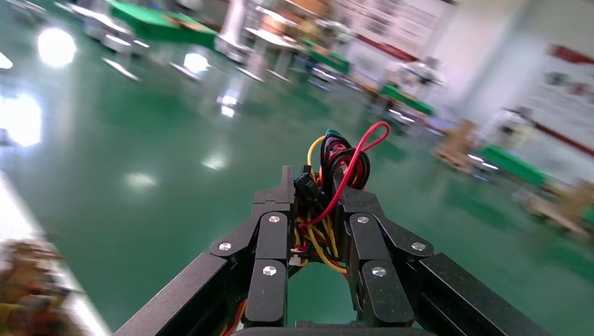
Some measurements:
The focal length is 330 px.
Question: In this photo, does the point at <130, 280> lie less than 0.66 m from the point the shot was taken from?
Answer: No

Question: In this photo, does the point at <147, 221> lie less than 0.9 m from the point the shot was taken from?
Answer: No

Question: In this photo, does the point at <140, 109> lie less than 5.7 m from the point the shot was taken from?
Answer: Yes

